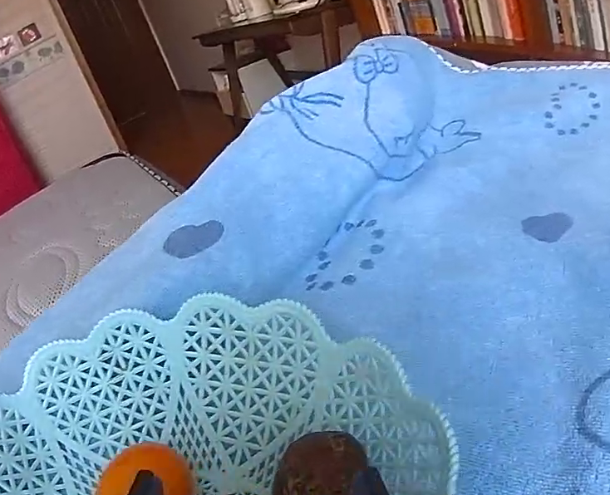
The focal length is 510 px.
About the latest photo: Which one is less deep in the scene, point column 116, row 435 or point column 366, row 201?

point column 116, row 435

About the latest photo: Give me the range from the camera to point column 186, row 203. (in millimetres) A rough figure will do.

317 mm

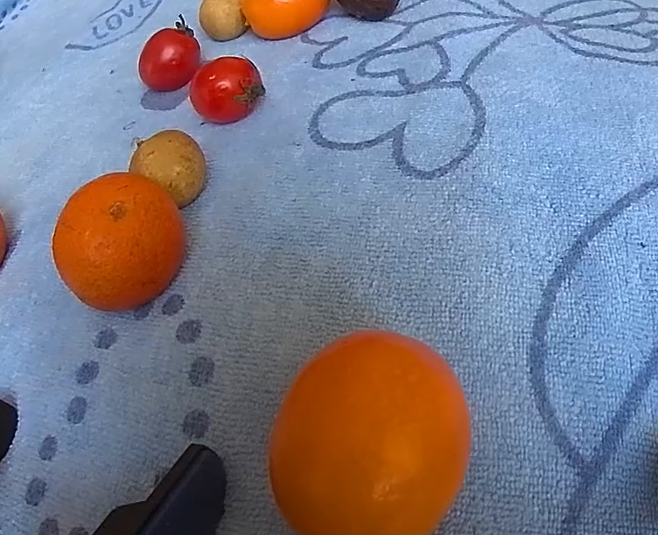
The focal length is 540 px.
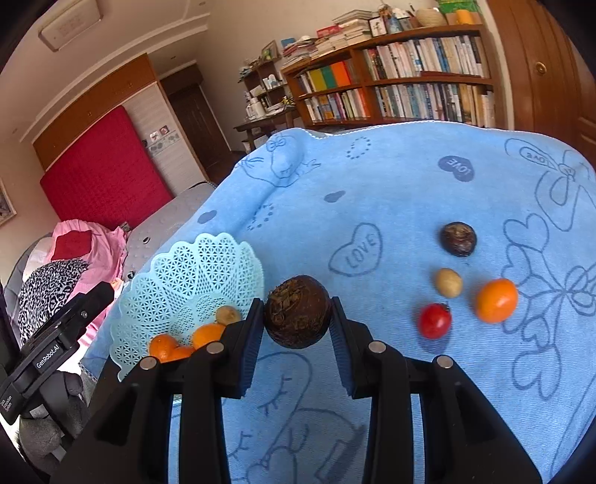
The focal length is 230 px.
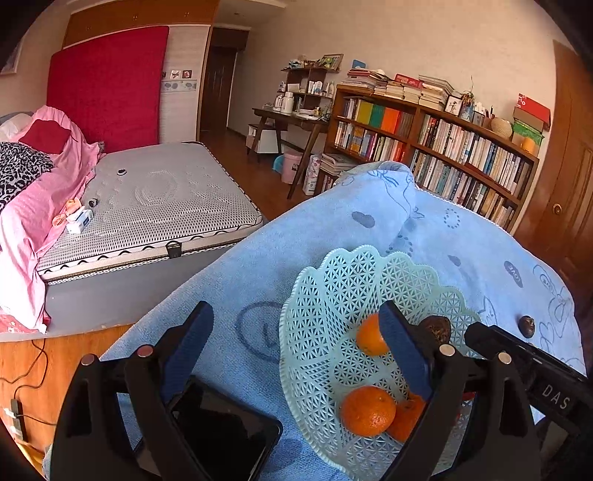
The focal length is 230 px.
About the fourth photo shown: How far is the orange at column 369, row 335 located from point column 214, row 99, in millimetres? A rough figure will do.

5740 mm

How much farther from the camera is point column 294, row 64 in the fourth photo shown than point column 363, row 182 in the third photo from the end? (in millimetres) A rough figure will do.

1990 mm

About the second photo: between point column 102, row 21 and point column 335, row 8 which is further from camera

point column 102, row 21

